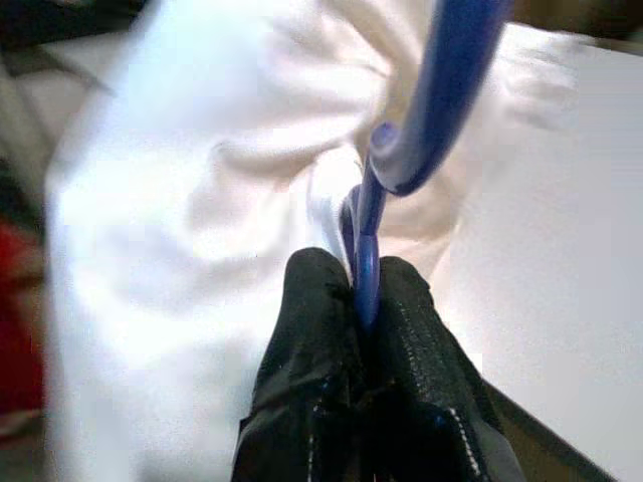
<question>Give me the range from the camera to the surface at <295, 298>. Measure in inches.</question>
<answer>2.8</answer>
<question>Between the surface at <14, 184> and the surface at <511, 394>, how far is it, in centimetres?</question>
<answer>101.9</answer>
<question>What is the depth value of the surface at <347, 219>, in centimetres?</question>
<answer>8.3</answer>
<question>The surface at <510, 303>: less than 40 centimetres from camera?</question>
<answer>Yes</answer>
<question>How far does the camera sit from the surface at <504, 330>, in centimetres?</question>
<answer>24.5</answer>
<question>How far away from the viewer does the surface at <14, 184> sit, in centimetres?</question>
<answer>85.6</answer>
